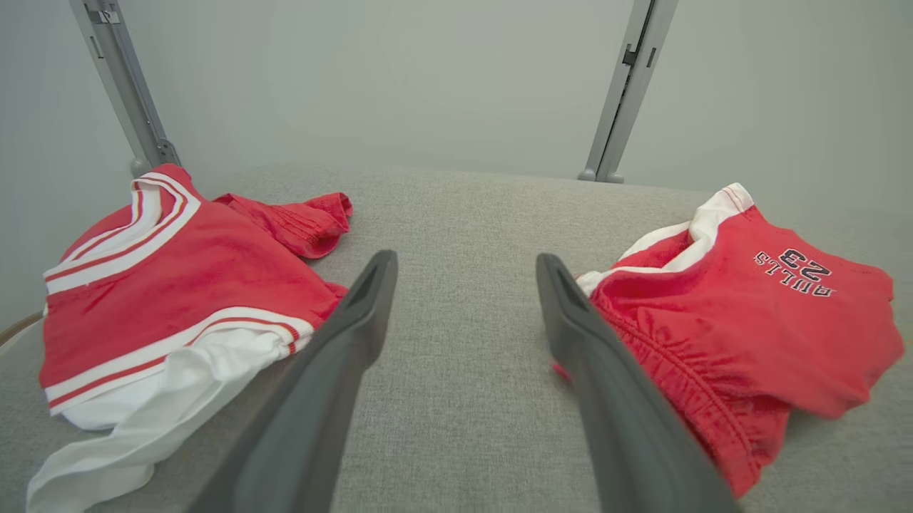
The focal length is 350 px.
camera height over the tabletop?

About 19.1 cm.

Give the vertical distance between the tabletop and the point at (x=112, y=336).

About 1.8 cm.

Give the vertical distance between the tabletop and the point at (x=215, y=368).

About 7.2 cm.

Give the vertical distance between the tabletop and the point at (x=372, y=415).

About 0.0 cm.

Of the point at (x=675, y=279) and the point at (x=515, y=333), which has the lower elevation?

The point at (x=515, y=333).

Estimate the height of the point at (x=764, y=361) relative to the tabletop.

About 6.0 cm.

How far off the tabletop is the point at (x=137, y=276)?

About 3.0 cm.

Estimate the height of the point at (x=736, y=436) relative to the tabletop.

About 3.5 cm.

